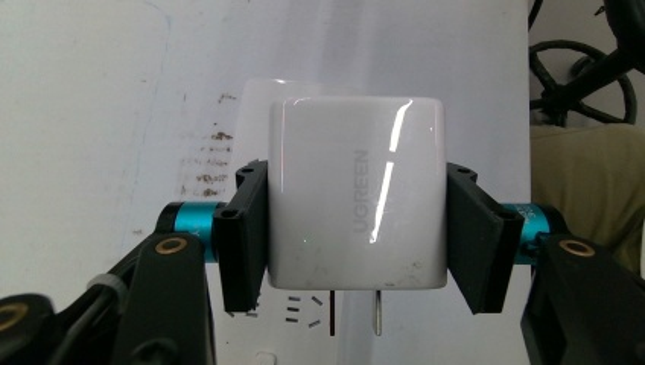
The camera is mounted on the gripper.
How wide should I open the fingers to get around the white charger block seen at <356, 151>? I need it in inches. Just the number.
1.6
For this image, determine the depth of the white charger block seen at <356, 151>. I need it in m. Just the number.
0.077
